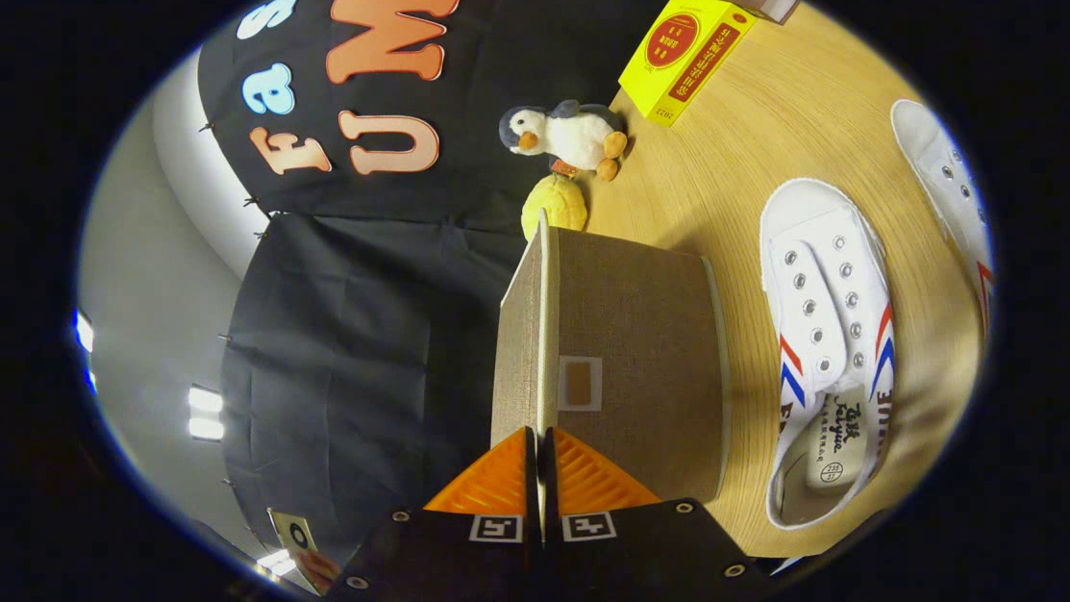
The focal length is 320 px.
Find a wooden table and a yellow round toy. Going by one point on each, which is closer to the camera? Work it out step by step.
Wooden table: at (754, 144), depth ≈ 20.3 cm
Yellow round toy: at (557, 204), depth ≈ 54.8 cm
Depths: 20.3 < 54.8
Closer: wooden table
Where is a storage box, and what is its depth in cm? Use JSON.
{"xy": [643, 365], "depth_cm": 20.3}
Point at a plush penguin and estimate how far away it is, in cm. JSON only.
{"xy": [566, 135], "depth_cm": 44.0}
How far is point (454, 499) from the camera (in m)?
0.08
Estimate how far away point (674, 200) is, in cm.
33.7
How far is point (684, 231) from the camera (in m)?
0.32
